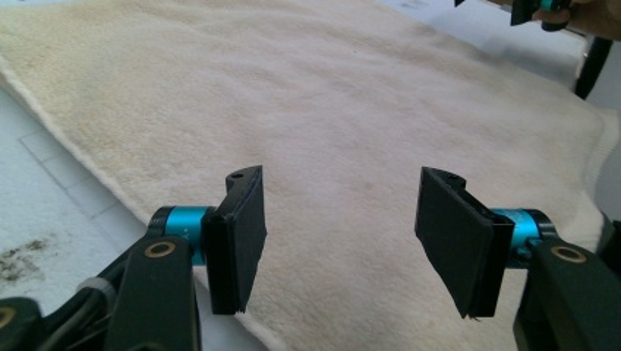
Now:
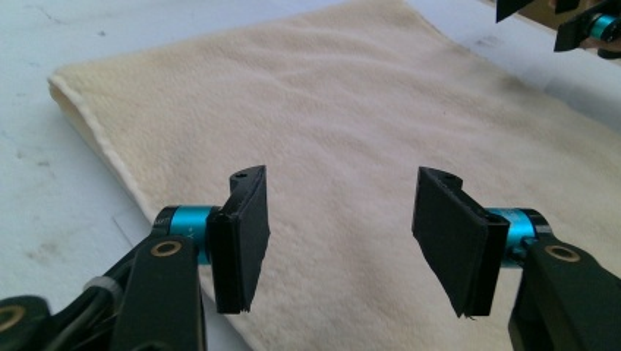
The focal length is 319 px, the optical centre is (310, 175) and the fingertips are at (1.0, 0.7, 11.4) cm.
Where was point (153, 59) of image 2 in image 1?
[66, 10]
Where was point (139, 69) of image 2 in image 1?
[51, 18]
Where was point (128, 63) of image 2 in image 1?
[38, 12]
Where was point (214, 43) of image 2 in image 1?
[132, 0]
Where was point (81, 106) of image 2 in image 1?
out of view
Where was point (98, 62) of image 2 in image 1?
[7, 10]
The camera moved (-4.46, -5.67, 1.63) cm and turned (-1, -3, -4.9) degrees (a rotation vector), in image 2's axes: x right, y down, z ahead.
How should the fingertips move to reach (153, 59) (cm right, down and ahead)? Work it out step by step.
Same point in image 1: (66, 10)
Lens distortion: small
Corrected for the turn = (66, 10) rotated by (1, 3, 4.9) degrees = (104, -10)
Shift in y = -10 - 59 = -69 px
Pixels from centre = -10 - 175 = -185 px
Depth = (focal length · move down - pixels from centre · move ahead) / shift = (319 · (-5.67) - (-185) · 1.63) / (-69) = (-1808.73 - (-301.55)) / (-69) = -1507.18 / (-69) = 21.8 cm
Right of the camera ≈ -10.9 cm
Down from the camera ≈ -8.1 cm
From the fingertips = (right, down, depth) - fingertips = (-10.9, -8.1, 21.8) - (1.0, 0.7, 11.4) = (-11.9, -8.8, 10.4) cm
Would the fingertips close on that exact spot? no
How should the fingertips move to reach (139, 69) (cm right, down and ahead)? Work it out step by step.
Same point in image 1: (51, 18)
Lens distortion: small
Corrected for the turn = (51, 18) rotated by (1, 3, 4.9) degrees = (89, -3)
Shift in y = -3 - 69 = -72 px
Pixels from centre = -3 - 175 = -178 px
Depth = (focal length · move down - pixels from centre · move ahead) / shift = (319 · (-5.67) - (-178) · 1.63) / (-72) = (-1808.73 - (-290.14)) / (-72) = -1518.59 / (-72) = 21.1 cm
Right of the camera = (x - centre x) · depth / focal length = (139 - 310) · 21.1 / 319 = -11.3 cm
Down from the camera = (y - centre y) · depth / focal length = (69 - 175) · 21.1 / 319 = -7.0 cm
From the fingertips = (right, down, depth) - fingertips = (-11.3, -7.0, 21.1) - (1.0, 0.7, 11.4) = (-12.3, -7.7, 9.7) cm
Would the fingertips close on that exact spot? no
